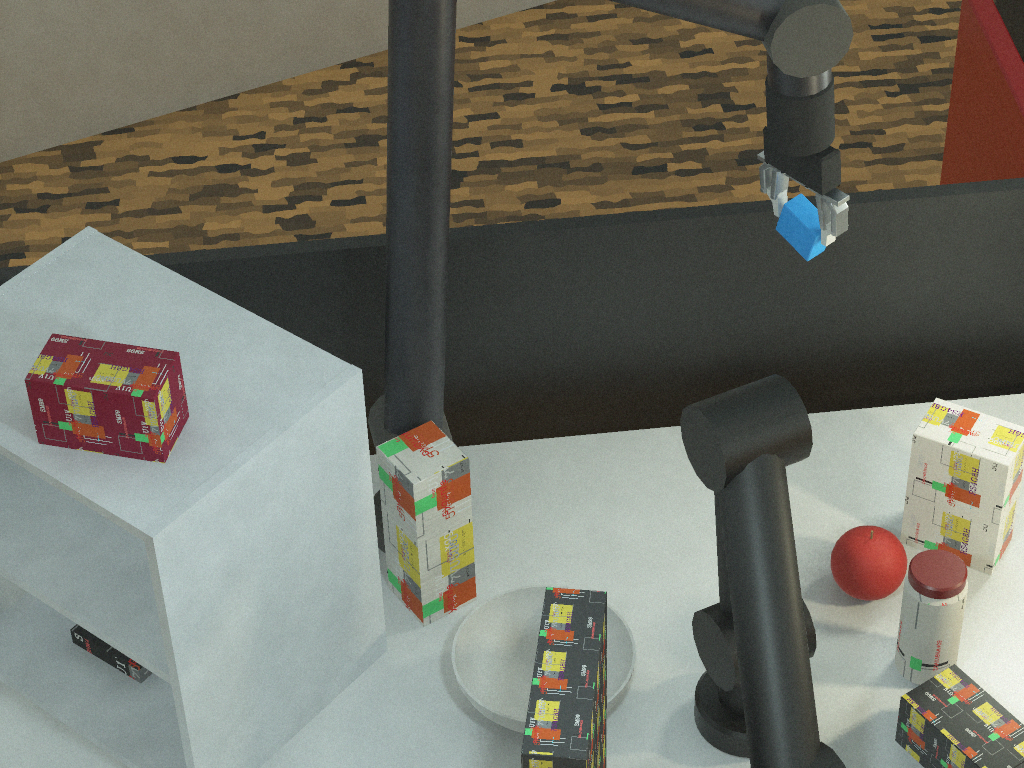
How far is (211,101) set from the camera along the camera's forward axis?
4.67 meters

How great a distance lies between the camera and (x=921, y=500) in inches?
95.29

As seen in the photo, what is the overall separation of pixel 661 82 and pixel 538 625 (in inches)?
97.22

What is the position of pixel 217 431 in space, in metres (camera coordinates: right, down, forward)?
(-0.261, 0.042, 2.069)

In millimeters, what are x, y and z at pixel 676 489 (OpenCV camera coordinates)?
(179, 115, 2543)

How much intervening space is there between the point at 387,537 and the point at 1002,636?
24.94 inches

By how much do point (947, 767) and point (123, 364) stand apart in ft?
2.82

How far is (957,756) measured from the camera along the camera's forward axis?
2188 mm

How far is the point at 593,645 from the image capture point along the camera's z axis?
198.0cm

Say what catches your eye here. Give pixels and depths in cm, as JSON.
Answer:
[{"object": "block", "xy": [801, 227], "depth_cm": 233.2}, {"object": "box", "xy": [107, 397], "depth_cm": 200.1}]

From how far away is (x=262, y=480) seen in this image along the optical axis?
6.789ft

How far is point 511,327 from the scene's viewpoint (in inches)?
101.46

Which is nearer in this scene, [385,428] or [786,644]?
[786,644]

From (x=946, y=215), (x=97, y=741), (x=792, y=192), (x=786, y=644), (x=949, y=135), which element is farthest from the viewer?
(x=792, y=192)

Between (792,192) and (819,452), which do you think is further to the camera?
(792,192)

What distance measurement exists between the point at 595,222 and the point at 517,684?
0.51m

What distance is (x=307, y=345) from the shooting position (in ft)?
7.06

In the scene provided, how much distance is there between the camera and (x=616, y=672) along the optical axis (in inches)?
91.29
